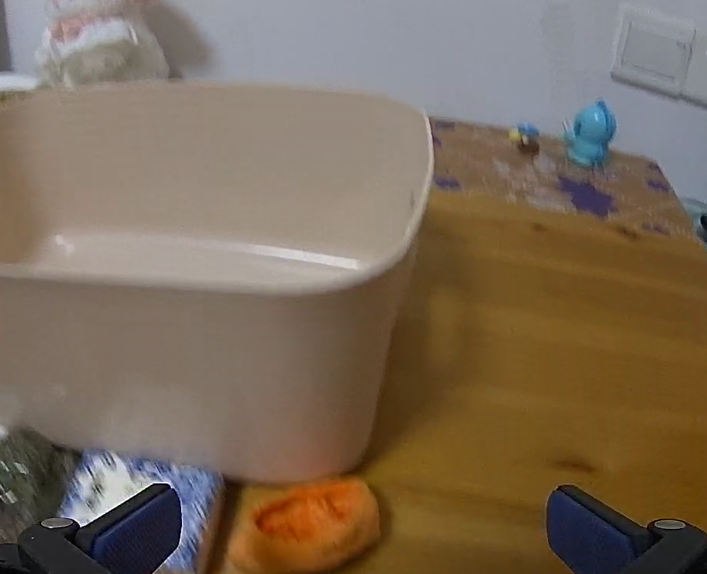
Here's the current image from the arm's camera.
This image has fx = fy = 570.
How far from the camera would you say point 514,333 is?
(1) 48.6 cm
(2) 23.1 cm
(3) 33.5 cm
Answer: 3
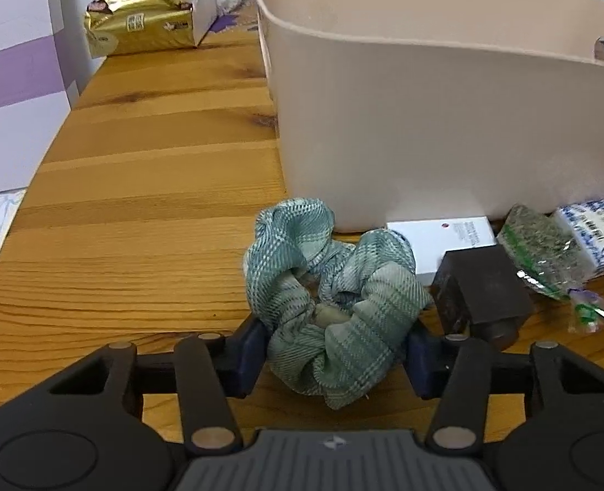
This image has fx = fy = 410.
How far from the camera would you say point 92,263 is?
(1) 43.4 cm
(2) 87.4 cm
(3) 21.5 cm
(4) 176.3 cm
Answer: 3
